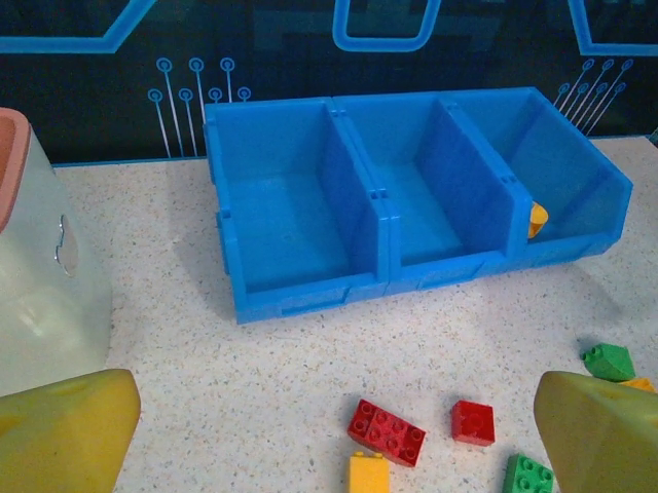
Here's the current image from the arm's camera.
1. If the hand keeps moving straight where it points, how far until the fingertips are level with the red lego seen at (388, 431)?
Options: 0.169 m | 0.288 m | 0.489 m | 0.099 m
0.169 m
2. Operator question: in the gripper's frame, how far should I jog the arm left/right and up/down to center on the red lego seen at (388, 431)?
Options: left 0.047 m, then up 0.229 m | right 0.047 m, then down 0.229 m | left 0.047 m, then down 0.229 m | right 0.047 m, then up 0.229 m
right 0.047 m, then down 0.229 m
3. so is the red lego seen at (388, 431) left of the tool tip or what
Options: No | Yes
No
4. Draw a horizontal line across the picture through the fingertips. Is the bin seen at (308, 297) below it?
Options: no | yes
no
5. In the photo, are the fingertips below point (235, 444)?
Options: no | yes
no
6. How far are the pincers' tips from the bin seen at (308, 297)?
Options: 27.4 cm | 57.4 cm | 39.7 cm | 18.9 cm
27.4 cm
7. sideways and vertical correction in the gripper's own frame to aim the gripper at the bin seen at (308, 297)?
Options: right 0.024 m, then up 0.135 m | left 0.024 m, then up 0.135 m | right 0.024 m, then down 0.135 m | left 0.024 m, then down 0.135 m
left 0.024 m, then down 0.135 m
